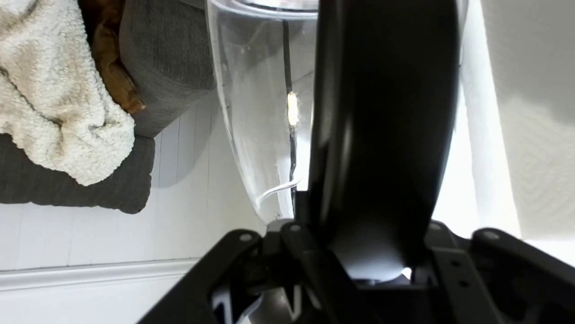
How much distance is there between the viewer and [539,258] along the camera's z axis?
10.2 centimetres

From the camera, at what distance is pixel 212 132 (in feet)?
5.669

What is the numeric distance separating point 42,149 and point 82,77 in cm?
20.4

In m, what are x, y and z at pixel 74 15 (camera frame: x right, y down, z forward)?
(-0.528, -0.364, 0.806)

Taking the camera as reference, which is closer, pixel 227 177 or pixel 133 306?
pixel 133 306

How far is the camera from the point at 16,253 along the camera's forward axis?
35.84 inches

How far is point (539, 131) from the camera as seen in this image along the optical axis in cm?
23.1

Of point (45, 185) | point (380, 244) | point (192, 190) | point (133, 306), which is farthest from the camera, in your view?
point (192, 190)

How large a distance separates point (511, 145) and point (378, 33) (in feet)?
0.723

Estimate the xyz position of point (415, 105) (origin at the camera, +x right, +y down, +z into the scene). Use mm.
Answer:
(35, -16, 91)

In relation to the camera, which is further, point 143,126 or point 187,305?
point 143,126

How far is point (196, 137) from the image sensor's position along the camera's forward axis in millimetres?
1650

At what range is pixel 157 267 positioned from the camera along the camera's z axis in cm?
121.6

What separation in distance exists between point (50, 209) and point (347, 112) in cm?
120.9

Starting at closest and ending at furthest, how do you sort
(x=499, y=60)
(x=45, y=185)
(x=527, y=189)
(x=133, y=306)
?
(x=527, y=189) < (x=499, y=60) < (x=45, y=185) < (x=133, y=306)

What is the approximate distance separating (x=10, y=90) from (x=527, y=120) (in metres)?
1.030

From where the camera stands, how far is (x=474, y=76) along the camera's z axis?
0.967 feet

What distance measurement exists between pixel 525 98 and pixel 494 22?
0.077 metres

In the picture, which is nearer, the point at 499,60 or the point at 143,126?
the point at 499,60

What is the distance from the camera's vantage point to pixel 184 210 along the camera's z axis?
1445 millimetres

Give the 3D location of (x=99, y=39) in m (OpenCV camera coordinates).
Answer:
(-0.492, -0.324, 0.849)

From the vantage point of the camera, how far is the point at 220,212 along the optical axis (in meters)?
1.596

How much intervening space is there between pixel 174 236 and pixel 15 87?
75.6 cm
